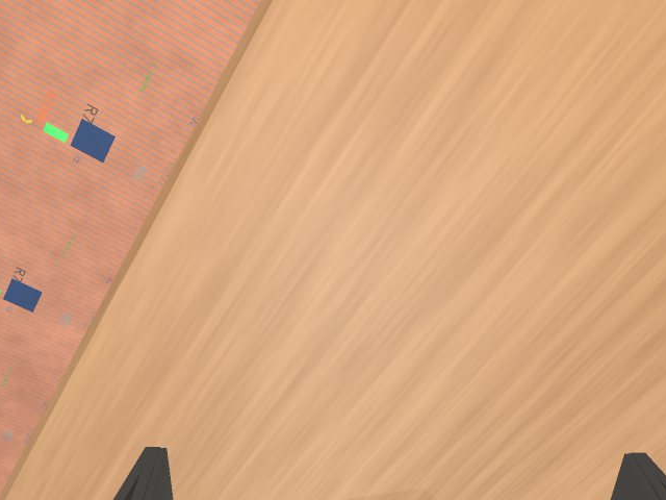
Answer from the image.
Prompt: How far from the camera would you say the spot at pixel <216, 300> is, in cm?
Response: about 15 cm

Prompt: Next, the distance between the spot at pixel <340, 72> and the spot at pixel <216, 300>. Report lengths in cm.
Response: about 6 cm

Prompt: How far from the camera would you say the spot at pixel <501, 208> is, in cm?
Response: about 14 cm

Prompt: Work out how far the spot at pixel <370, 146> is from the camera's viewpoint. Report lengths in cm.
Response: about 13 cm

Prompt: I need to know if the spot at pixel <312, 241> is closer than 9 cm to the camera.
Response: no

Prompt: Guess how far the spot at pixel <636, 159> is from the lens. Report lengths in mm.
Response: about 137 mm

